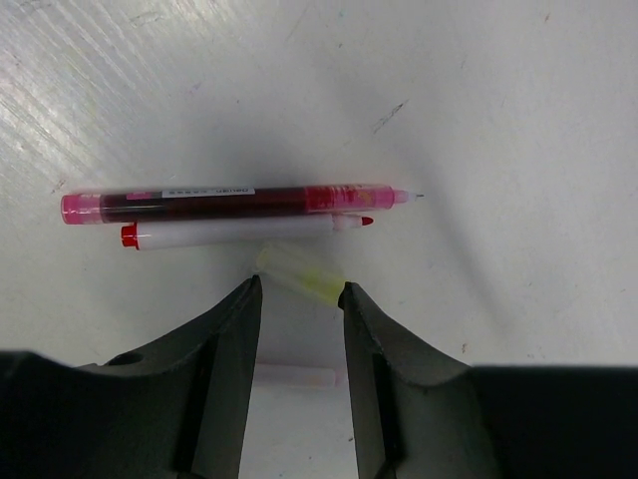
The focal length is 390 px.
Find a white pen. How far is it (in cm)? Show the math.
Location: (206, 232)
Endpoints: (121, 237), (364, 226)
Span in the image = sqrt((364 - 121)**2 + (237 - 226)**2) = 243 px
Actual span ~ 8.7 cm
Depth = focal length * actual span / span in the image = 390 * 8.7 / 243 = 14.0 cm
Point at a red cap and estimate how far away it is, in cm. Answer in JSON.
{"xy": [130, 232], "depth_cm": 12.8}
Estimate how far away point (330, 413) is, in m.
0.19
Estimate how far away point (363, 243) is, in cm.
15.9
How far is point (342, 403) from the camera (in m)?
0.19
